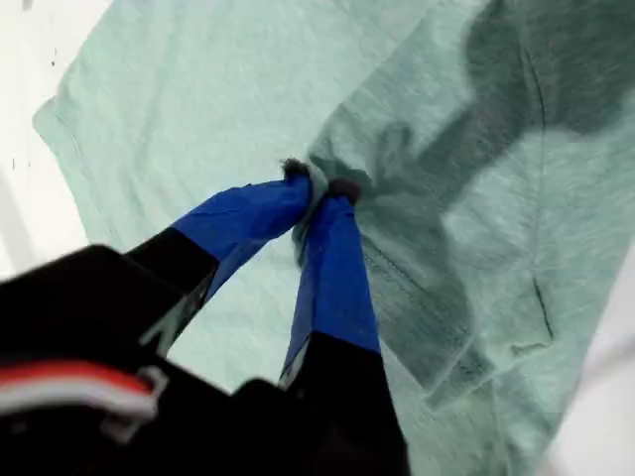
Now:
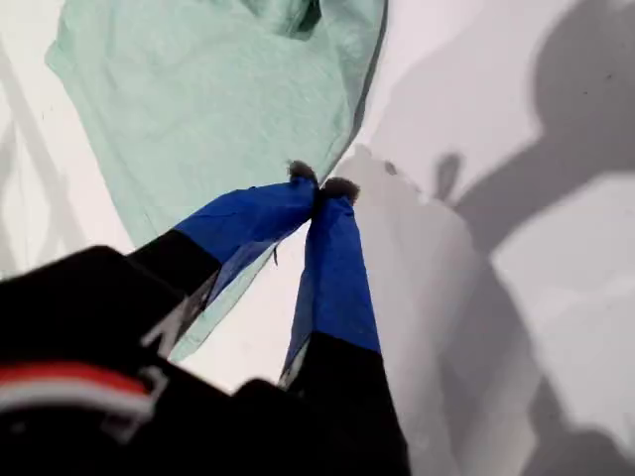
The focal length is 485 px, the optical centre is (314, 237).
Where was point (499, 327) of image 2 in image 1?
out of view
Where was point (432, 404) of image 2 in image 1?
out of view
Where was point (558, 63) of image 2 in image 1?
out of view
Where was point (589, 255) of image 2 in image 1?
out of view
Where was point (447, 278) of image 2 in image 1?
out of view
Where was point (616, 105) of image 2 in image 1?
out of view
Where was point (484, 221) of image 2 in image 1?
out of view
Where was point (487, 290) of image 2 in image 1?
out of view
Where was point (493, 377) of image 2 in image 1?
out of view
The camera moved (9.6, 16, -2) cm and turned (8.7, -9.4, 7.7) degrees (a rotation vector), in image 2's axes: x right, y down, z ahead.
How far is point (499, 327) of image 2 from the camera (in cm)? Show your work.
Same point in image 1: out of view, so can't triangulate
Depth ≈ 17.2 cm
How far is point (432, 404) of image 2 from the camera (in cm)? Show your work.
Same point in image 1: out of view, so can't triangulate
Depth ≈ 19.0 cm
